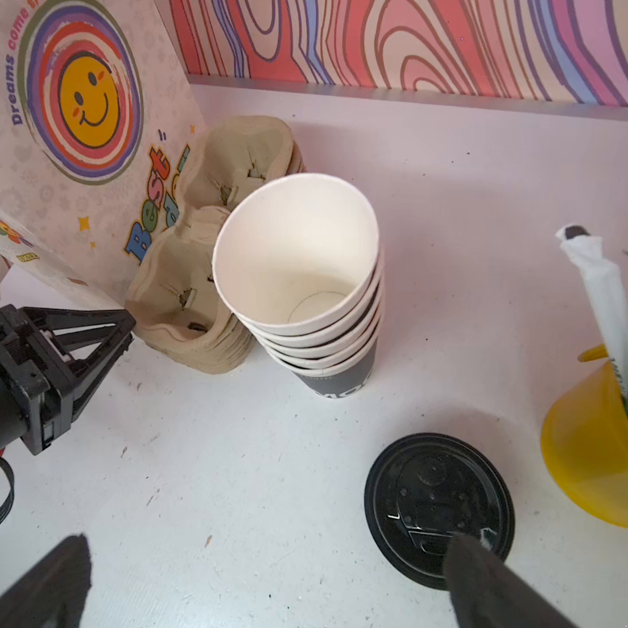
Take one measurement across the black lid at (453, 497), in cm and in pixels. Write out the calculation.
Physical span ~ 9.2 cm
Edge pixels: (374, 539), (498, 474)
Apparent span = sqrt((498 - 374)**2 + (539 - 474)**2) = 140 px
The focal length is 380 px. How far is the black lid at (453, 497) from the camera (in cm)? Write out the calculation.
Distance = focal length * physical span / apparent span = 380 * 9.2 / 140 = 25.0 cm
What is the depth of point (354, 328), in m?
0.23
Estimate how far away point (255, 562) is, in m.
0.32
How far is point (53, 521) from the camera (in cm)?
38.6
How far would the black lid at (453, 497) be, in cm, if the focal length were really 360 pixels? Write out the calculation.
Distance = focal length * physical span / apparent span = 360 * 9.2 / 140 = 23.7 cm
